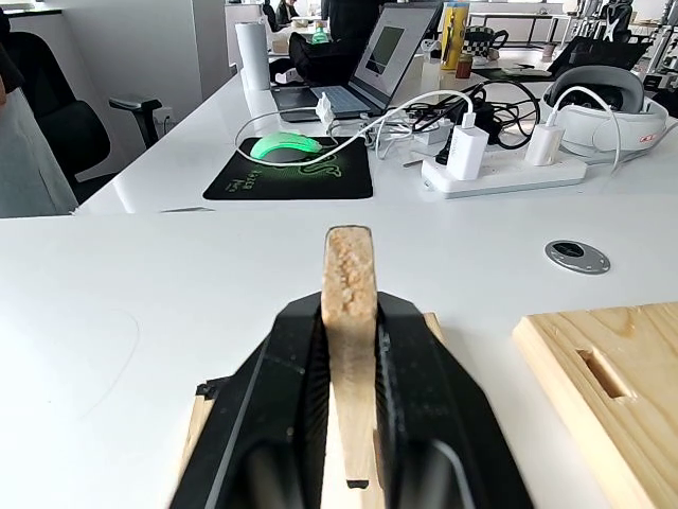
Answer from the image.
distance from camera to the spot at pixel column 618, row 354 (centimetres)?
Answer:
It's roughly 20.9 cm from the lens.
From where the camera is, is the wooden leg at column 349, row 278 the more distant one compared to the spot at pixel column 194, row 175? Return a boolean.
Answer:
false
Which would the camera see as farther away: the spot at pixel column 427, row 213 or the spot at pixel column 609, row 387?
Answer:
The spot at pixel column 427, row 213 is the more distant one.
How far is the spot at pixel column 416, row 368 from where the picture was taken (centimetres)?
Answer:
6.3 cm, roughly.
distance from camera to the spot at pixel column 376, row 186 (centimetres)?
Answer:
48.0 cm from the camera.
